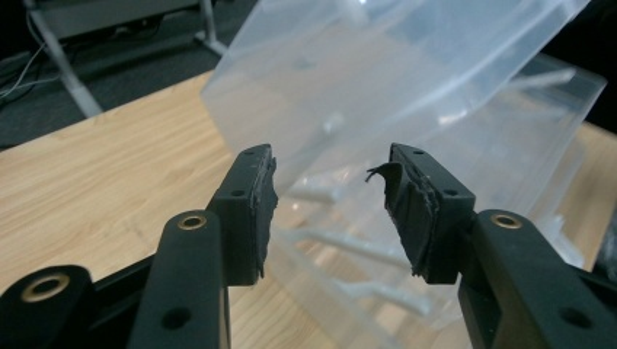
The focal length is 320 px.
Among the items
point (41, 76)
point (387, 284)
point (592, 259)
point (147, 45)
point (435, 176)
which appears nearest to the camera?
point (435, 176)

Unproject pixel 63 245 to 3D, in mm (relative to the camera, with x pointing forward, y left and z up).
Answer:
(322, 252, -72)

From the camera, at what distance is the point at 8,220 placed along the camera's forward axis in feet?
1.102

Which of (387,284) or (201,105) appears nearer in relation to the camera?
(387,284)

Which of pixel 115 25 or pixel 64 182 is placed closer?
pixel 64 182

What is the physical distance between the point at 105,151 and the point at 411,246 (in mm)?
437

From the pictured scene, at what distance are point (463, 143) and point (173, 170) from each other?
405mm

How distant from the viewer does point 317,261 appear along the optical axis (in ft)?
1.086

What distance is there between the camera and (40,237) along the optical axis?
0.326 m

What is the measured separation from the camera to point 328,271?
323mm

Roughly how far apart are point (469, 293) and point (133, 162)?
42.3 cm

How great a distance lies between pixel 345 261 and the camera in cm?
33.3

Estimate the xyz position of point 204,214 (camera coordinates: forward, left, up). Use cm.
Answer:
(7.7, 2.5, -1.0)

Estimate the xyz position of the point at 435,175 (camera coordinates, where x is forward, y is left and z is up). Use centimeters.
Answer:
(8.9, -3.6, 0.0)

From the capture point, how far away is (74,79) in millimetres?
1457

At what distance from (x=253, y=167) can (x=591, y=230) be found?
469 mm

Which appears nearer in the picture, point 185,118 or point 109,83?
point 185,118

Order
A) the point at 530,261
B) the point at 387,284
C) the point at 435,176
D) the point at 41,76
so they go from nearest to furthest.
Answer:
the point at 530,261 < the point at 435,176 < the point at 387,284 < the point at 41,76

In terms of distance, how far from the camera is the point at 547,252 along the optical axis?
0.063 meters

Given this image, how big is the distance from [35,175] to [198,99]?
0.231m

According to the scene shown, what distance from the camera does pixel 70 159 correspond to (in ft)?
1.307

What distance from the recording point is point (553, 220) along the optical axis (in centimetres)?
26.3

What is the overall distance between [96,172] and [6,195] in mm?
91
